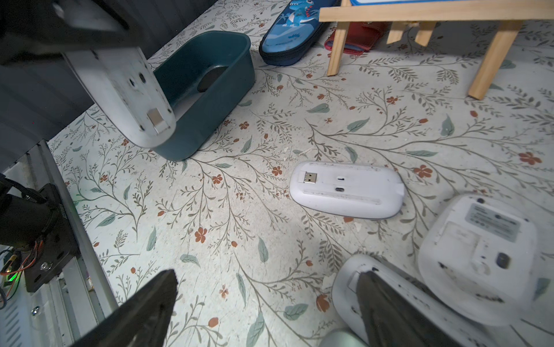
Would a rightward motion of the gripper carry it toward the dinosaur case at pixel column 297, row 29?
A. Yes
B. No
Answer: A. Yes
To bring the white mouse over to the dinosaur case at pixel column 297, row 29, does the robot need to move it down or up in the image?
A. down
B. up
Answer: B. up
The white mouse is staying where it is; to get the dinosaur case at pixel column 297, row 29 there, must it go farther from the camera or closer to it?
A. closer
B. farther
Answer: A. closer
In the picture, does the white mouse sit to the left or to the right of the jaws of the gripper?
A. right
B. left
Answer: A. right
